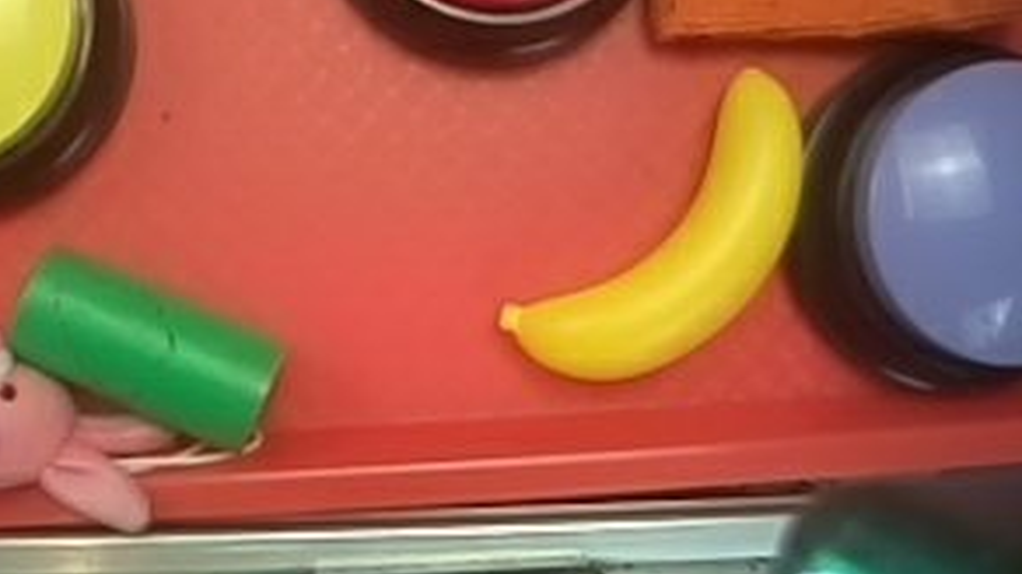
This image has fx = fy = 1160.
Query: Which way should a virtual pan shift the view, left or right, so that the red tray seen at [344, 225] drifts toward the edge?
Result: right
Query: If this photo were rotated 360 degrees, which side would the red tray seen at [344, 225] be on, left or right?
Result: left
